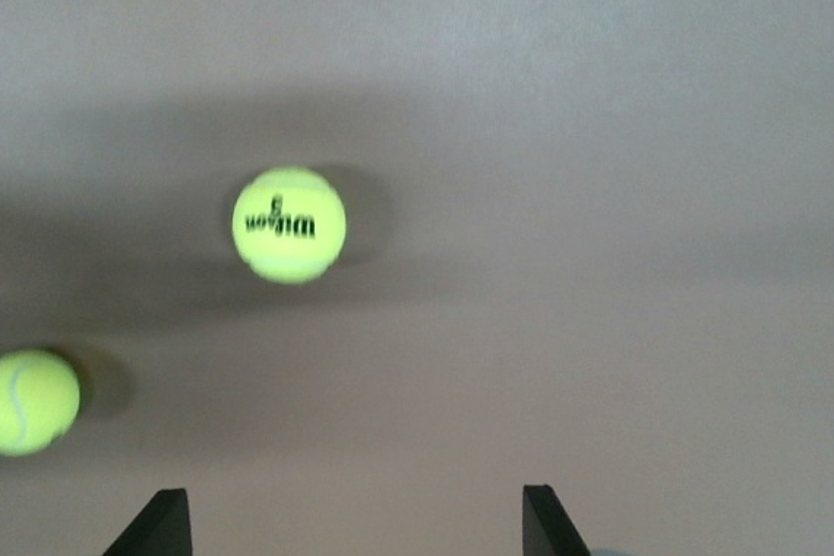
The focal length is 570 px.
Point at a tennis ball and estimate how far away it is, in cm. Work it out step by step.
Position in the image: (288, 220)
Opposite edges: (289, 167), (289, 283)
Size in pixels = 283 - 167 = 116 px
Physical size ≈ 6.9 cm
Distance from the camera = focal length · physical size / size in pixels = 570 · 6.9 / 116 = 33.9 cm
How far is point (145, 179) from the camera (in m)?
0.371
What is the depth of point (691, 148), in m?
0.362
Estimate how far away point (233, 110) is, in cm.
35.5
